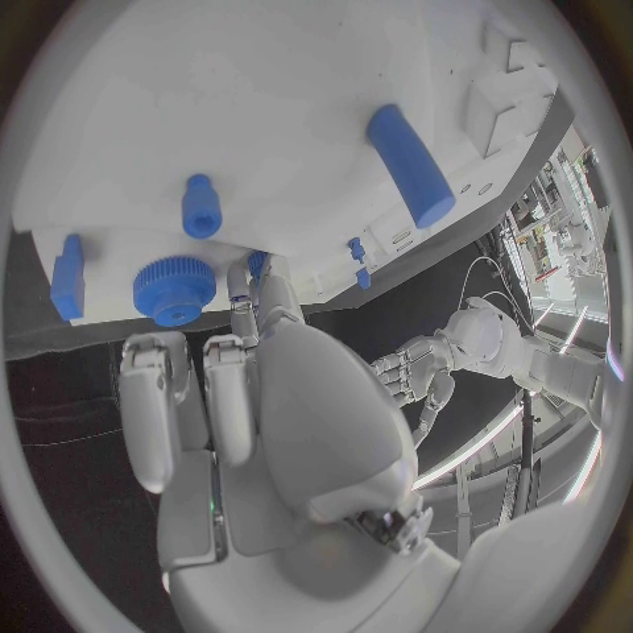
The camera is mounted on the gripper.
Between the spot at pixel (207,227) and the spot at pixel (427,302), the object deeper in the scene is the spot at pixel (427,302).
Taking depth into account, the spot at pixel (207,227) and the spot at pixel (412,351) are 31.8cm apart.
The camera sees the spot at pixel (410,348) at a depth of 28.0cm.
In this image, the depth of the spot at pixel (421,177) is roughly 5.4cm.
The spot at pixel (421,177) lies at a distance from the spot at pixel (427,302) of about 91.0cm.
Of the spot at pixel (412,351) and the spot at pixel (400,153), the one with the larger depth is the spot at pixel (412,351).
Relative to the camera, the spot at pixel (437,354) sits at a depth of 26.2cm.
The spot at pixel (400,153) lies at a distance from the spot at pixel (437,354) of about 29.5cm.
